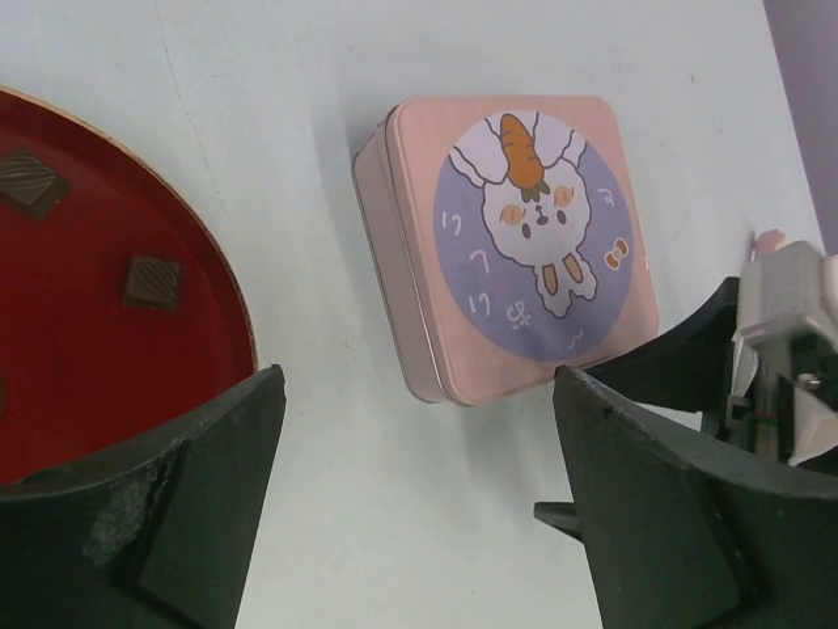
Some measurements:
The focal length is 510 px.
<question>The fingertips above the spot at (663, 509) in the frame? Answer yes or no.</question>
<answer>Yes.</answer>
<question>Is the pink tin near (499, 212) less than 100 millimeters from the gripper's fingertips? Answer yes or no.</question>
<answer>No.</answer>
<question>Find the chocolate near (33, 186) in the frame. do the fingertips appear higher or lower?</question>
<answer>Lower.</answer>
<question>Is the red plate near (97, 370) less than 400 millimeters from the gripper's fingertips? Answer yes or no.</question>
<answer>Yes.</answer>
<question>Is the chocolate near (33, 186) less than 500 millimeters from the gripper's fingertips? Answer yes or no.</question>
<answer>Yes.</answer>
